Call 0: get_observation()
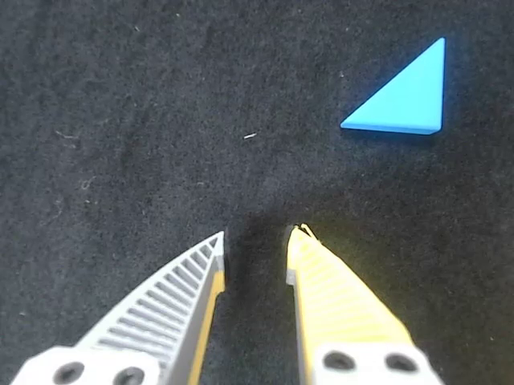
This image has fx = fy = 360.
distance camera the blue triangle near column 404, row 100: 127 mm
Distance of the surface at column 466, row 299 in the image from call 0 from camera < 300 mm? yes
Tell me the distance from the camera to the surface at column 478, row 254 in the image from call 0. 138 mm
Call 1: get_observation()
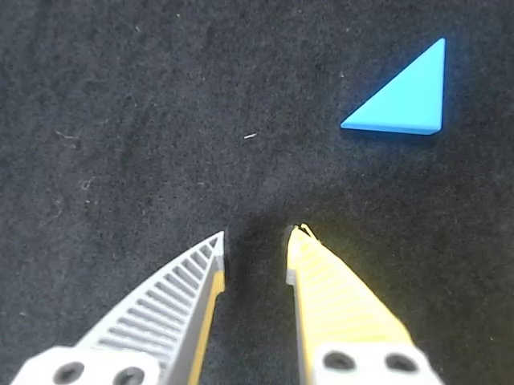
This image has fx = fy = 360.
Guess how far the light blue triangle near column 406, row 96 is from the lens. 127 mm
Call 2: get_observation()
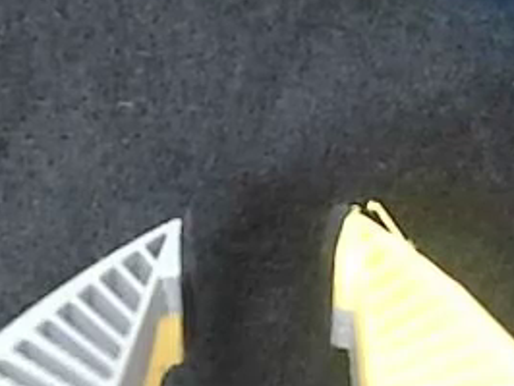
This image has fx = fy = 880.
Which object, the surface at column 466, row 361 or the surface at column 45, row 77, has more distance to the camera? the surface at column 45, row 77
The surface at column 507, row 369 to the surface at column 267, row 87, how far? 56 mm
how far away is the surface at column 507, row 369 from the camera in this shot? 96 mm
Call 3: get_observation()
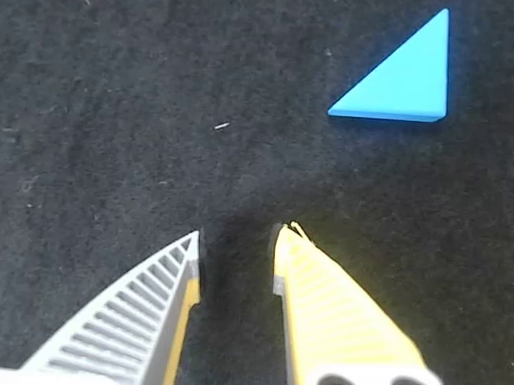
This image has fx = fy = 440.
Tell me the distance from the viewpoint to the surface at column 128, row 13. 131 mm
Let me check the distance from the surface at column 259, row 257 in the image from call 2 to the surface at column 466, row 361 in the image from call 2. 45 mm
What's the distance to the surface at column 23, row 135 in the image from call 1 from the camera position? 131 mm
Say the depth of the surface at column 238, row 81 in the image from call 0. 134 mm
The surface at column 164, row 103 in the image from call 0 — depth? 133 mm
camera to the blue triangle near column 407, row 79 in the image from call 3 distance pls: 131 mm
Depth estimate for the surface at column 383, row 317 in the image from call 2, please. 107 mm
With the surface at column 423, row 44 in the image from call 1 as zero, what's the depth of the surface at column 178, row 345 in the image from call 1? -57 mm
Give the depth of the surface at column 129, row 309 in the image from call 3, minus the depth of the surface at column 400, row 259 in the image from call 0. -43 mm
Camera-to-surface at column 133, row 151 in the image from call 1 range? 133 mm
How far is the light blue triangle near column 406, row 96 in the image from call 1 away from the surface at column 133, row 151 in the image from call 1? 98 mm
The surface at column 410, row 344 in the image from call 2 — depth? 102 mm
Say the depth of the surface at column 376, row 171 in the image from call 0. 136 mm
